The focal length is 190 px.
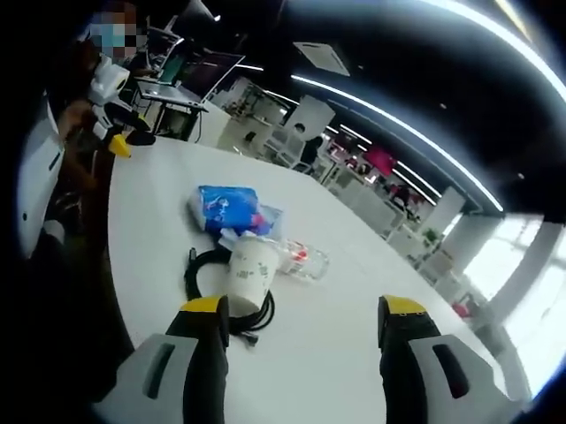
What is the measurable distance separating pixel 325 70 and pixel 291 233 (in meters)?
4.406

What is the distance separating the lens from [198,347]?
55 millimetres

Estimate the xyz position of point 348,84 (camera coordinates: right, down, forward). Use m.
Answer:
(1.056, -3.013, 3.473)

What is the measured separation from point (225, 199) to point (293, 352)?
27.6 centimetres

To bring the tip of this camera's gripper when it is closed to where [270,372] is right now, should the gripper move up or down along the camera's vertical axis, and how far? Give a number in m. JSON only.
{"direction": "down", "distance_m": 0.134}

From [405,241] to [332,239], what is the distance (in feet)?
8.892

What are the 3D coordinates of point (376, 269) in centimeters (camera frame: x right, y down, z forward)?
(26.4, 19.6, 61.5)

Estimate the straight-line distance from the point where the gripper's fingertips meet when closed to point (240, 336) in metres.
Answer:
0.143

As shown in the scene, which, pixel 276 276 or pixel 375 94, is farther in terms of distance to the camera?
pixel 375 94

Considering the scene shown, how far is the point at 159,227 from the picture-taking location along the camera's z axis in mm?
239

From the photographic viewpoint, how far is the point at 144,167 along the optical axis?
31.1cm

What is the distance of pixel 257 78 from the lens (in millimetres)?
4540

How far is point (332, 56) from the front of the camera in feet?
8.176

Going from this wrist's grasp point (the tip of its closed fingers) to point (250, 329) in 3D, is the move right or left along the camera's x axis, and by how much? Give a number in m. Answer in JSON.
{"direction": "left", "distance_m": 0.076}

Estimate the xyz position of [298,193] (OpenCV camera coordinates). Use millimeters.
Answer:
(-15, -96, 814)

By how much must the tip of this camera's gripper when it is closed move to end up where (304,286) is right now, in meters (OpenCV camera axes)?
(-0.006, 0.082, 0.215)

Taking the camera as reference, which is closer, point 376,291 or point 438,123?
point 376,291

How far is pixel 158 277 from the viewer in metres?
0.178

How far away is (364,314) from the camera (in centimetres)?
36.2

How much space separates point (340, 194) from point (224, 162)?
1.005 m

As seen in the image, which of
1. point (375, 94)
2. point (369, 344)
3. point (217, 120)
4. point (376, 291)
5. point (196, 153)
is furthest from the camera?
point (375, 94)

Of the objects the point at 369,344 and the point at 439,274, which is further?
the point at 439,274

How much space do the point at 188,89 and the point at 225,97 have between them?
2.246m

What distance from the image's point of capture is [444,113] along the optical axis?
209.7 cm

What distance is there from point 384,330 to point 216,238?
0.993 feet

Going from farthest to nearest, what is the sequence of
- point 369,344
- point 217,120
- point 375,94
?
point 375,94
point 217,120
point 369,344

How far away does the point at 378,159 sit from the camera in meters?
3.153
